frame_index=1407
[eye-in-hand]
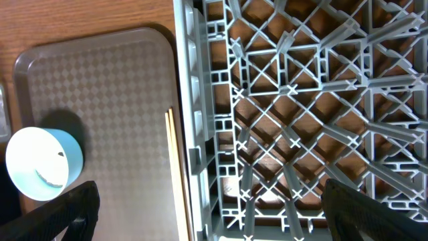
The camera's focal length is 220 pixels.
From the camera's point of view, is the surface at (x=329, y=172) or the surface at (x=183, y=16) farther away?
Probably the surface at (x=329, y=172).
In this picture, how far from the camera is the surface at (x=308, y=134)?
Estimated at 297 mm.
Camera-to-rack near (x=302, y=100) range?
Somewhere near 290 mm.
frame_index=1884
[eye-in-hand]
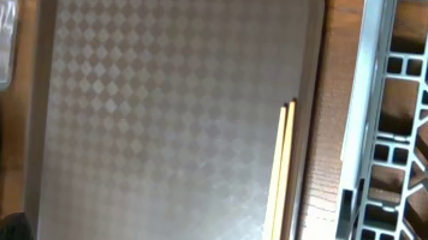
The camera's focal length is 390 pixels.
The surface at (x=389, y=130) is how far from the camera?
Approximately 295 mm.
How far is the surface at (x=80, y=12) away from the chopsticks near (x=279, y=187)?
Roughly 272 mm.
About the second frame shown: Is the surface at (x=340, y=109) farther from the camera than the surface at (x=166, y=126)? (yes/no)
no
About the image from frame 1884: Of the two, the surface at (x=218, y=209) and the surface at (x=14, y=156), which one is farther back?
I think the surface at (x=14, y=156).
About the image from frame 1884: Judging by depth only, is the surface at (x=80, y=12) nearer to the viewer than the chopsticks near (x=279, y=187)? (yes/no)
no
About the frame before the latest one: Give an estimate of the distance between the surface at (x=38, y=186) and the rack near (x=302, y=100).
Approximately 448 mm.
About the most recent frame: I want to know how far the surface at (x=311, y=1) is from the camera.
I'd estimate 315 mm.
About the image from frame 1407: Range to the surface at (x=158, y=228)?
362 mm or so.
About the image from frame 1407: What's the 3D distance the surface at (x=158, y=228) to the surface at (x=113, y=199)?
Around 94 mm, point to point.
